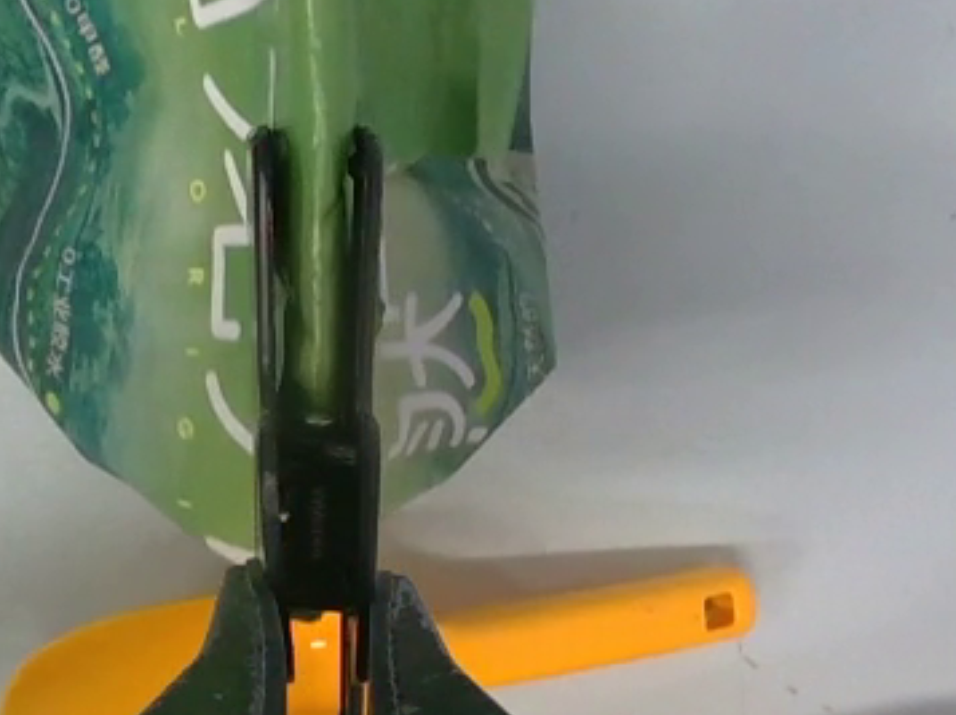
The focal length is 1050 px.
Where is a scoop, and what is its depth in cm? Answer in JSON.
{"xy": [92, 684], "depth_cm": 29.0}
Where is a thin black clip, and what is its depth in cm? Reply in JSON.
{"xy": [317, 464], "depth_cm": 13.7}
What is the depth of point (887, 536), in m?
0.360
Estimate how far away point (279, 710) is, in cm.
9.8
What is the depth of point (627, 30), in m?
0.326
